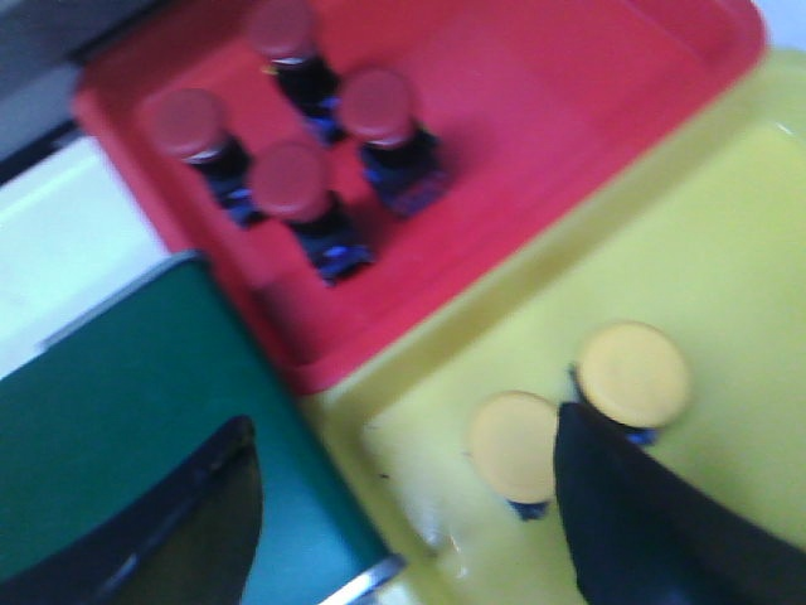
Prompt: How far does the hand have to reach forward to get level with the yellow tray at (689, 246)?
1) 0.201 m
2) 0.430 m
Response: 1

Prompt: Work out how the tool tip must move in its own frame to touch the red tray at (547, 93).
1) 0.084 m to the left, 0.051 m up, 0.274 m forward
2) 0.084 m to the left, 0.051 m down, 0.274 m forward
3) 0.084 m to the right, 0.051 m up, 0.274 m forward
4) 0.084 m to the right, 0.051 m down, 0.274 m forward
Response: 3

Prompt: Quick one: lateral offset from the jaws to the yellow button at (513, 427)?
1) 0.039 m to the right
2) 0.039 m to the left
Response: 1

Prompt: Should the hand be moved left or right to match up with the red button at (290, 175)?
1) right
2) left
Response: 2

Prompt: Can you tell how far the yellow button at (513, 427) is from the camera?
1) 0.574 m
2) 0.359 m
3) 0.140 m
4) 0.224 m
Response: 4

